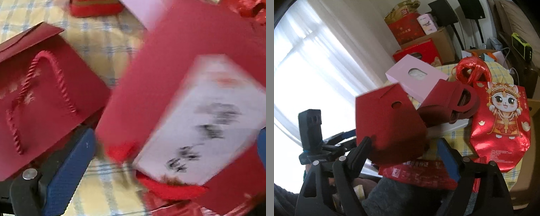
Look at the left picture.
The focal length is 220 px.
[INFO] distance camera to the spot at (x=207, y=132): 12 centimeters
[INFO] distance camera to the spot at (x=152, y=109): 12 centimeters
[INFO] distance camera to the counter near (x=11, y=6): 27 centimeters
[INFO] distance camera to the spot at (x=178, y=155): 14 centimeters
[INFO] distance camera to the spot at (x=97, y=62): 25 centimeters
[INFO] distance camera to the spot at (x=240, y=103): 10 centimeters
